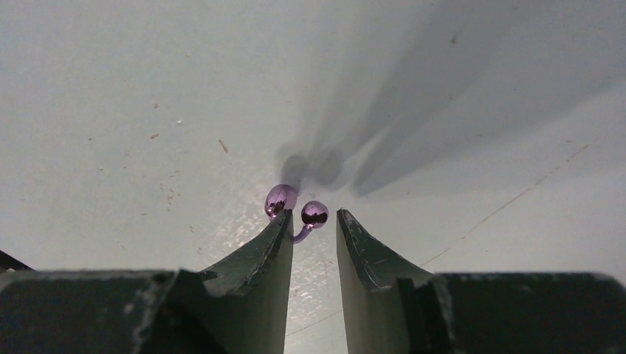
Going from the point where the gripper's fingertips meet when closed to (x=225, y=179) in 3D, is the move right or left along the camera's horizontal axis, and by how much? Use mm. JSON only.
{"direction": "left", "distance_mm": 47}

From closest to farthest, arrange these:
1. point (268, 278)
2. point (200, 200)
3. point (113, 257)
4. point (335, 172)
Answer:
point (268, 278)
point (335, 172)
point (200, 200)
point (113, 257)

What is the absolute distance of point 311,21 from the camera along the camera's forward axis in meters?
0.11

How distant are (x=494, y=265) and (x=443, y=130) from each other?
0.08m

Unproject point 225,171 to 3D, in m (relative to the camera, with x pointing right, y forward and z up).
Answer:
(-0.046, 0.162, 0.004)

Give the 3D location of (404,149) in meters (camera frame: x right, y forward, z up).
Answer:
(0.038, 0.134, 0.012)

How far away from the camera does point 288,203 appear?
0.516ft

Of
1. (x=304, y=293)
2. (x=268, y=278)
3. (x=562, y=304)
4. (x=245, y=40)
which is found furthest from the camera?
(x=304, y=293)

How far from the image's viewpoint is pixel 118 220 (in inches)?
8.11

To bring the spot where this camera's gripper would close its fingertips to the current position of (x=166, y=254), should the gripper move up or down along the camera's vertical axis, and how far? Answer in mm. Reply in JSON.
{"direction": "down", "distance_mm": 35}

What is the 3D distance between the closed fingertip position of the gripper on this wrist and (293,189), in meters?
0.02

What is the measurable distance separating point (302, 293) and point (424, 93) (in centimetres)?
14.8

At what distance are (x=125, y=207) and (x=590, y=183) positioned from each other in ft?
0.79

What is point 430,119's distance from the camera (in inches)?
4.91

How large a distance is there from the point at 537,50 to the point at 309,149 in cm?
9.1

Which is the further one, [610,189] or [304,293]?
[304,293]

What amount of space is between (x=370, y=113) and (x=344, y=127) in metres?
0.01

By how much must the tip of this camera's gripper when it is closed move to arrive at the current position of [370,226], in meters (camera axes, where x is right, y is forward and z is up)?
(0.028, 0.013, -0.008)

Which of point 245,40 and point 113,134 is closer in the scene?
point 245,40

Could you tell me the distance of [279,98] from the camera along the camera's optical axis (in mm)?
133

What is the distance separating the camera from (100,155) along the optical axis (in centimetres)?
17.6

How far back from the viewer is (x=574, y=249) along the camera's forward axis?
144mm

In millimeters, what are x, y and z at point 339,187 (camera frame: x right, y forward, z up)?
(12, 153, -4)

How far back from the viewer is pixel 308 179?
15.4 cm

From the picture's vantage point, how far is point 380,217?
15.8 centimetres

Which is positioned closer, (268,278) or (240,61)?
(268,278)

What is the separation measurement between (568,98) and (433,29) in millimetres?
53
